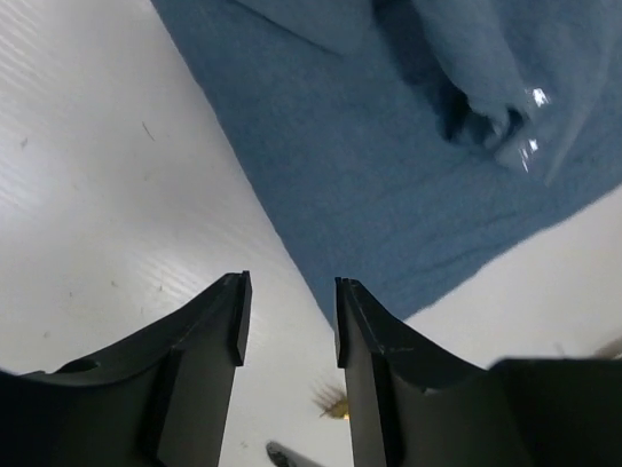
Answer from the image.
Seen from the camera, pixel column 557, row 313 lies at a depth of 44.5 centimeters.
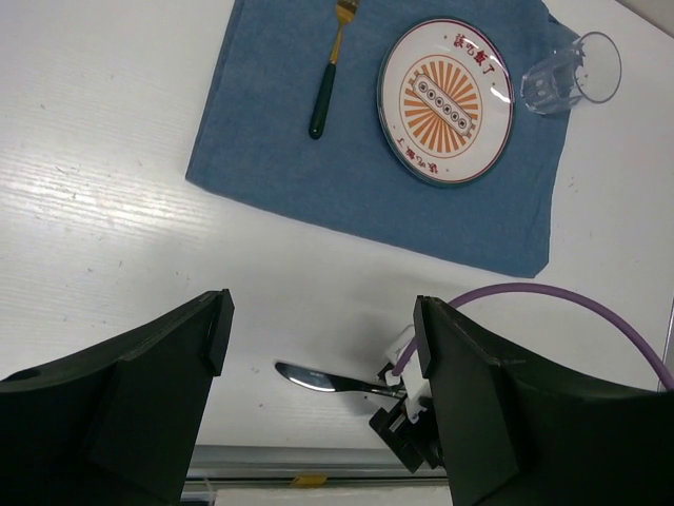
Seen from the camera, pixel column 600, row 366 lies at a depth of 65.4 centimeters.
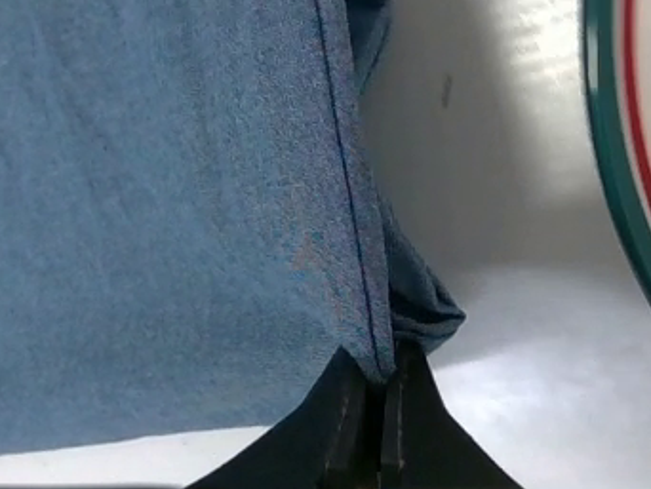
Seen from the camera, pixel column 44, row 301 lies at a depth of 22.9 centimeters.
